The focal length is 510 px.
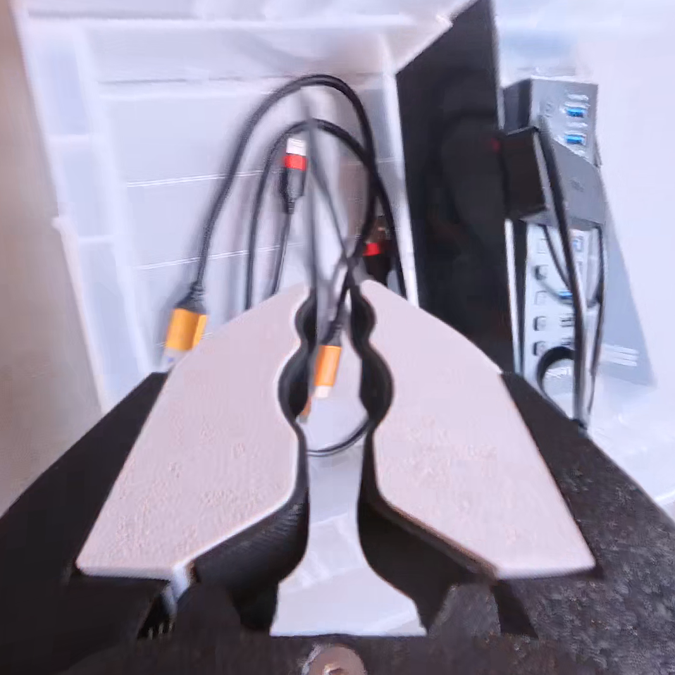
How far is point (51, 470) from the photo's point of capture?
0.077 metres

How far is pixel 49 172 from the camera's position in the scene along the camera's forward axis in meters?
0.201

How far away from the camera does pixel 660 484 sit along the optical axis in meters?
0.220

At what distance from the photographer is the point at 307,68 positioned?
0.722 feet

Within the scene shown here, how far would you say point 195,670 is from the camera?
5.1 centimetres

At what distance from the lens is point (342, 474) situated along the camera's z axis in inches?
10.28

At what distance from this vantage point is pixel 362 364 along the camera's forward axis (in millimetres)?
103

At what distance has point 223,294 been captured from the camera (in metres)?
0.234

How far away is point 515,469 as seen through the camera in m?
0.077
